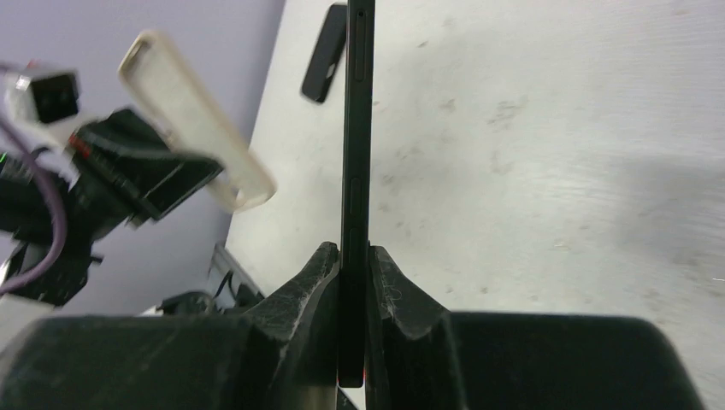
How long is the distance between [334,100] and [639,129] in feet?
1.309

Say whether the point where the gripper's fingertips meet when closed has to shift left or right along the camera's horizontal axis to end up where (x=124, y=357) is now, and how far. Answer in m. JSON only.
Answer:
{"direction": "left", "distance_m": 0.017}

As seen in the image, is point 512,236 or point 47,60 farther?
point 47,60

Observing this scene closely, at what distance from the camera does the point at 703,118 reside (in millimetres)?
225

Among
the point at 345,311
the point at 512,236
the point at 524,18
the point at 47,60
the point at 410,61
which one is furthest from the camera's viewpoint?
the point at 47,60

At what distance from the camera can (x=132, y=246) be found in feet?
2.510

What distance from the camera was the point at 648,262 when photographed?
23.5 centimetres

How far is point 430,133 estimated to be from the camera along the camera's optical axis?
15.68 inches

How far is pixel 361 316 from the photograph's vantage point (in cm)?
10.9

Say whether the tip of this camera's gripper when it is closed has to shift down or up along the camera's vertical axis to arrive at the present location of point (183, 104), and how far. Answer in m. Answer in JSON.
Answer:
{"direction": "up", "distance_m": 0.098}

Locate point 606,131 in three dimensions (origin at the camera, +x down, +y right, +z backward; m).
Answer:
(-0.052, 0.178, -0.266)

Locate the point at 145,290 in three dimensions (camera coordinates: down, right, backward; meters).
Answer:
(0.189, -0.467, -0.804)

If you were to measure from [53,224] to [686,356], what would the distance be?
51.0 centimetres

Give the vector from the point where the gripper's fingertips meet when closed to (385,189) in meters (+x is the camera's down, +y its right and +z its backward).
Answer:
(-0.036, 0.033, -0.292)

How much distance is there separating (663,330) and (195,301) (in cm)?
56.0

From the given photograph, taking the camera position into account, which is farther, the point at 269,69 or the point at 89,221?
the point at 269,69

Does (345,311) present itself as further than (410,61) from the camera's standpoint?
No

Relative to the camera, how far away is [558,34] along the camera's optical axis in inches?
11.93

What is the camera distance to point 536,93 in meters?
0.311

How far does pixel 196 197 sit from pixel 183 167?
53.0cm

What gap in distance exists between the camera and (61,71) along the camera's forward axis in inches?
12.32

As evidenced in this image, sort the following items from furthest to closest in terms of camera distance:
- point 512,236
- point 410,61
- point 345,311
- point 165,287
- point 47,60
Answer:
point 165,287
point 47,60
point 410,61
point 512,236
point 345,311

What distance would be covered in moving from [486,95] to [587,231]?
155 mm

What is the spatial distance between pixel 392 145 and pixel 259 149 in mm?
401

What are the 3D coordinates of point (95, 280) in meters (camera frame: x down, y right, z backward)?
(0.154, -0.535, -0.743)

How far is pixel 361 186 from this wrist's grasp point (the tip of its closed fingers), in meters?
0.048

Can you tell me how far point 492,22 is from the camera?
35.6cm
